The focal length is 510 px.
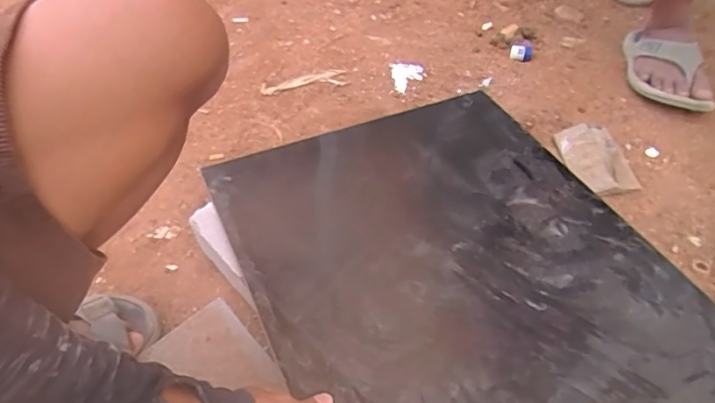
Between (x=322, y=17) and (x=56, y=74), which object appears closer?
(x=56, y=74)

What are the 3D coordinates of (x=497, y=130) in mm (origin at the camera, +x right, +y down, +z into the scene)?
(212, -107, 772)

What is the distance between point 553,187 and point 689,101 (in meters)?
0.387

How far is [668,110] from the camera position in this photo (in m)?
0.894

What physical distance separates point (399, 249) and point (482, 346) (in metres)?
0.153

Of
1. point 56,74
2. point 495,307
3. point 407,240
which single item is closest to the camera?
point 56,74

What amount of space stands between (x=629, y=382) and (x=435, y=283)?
0.215 meters

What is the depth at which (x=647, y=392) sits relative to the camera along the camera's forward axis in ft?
1.626

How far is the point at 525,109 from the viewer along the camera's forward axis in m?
0.916

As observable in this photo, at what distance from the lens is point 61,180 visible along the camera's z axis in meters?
0.318

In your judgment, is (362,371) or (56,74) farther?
(362,371)

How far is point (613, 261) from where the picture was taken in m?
0.609

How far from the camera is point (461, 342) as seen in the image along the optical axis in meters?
0.537

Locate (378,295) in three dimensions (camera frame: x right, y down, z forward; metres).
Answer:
(0.023, 0.106, 0.574)

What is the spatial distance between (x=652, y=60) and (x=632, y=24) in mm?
213

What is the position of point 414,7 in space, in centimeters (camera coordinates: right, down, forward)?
(13.5, -45.7, 120.1)

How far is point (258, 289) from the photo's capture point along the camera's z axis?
0.571 meters

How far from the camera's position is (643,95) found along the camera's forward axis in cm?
91.8

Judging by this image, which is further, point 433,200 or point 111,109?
point 433,200

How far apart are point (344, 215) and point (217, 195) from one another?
0.168 m

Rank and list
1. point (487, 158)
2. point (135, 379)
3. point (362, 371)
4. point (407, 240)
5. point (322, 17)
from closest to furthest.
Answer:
point (135, 379) → point (362, 371) → point (407, 240) → point (487, 158) → point (322, 17)

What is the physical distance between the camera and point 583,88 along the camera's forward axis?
94.7 cm

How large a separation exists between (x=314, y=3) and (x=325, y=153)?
68.9cm
